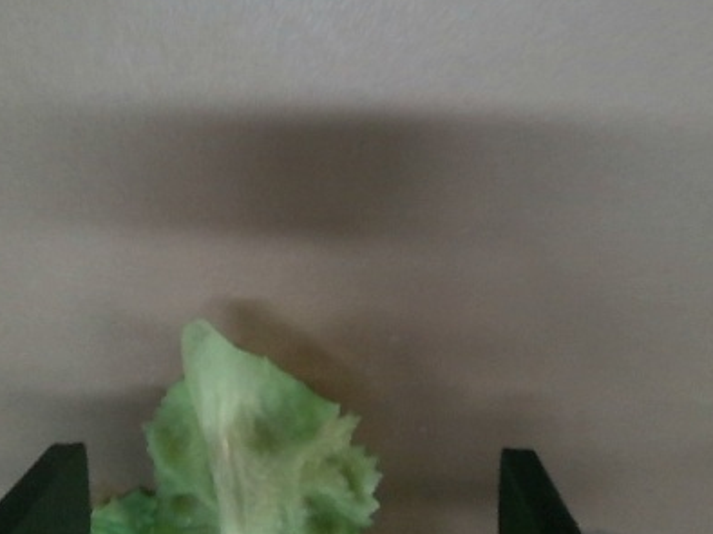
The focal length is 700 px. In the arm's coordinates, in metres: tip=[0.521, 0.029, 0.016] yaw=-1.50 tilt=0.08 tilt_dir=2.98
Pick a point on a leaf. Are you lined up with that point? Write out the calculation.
Leaf: at (243, 509)
Where the gripper would land: (301, 460)
Error right in the image: about -0.014 m
Error up in the image: about -0.011 m
Image right, in the arm's axes = (cos(yaw), sin(yaw)) = (cos(-1.50), sin(-1.50)) = (0.071, -0.997)
Image up, in the arm's axes = (-sin(yaw), cos(yaw)) = (0.997, 0.071)
Move = error right * image right + error up * image up = -0.014 * (0.071, -0.997) + (-0.011) * (0.997, 0.071) = (-0.012, 0.013) m
New position = tip + move = (0.521, 0.029) + (-0.012, 0.013) = (0.509, 0.042) m
Length of the move = sqrt((-0.012)^2 + 0.013^2) = 0.018 m
Lined up (within 0.02 m)? 0.018 < 0.02, so yes
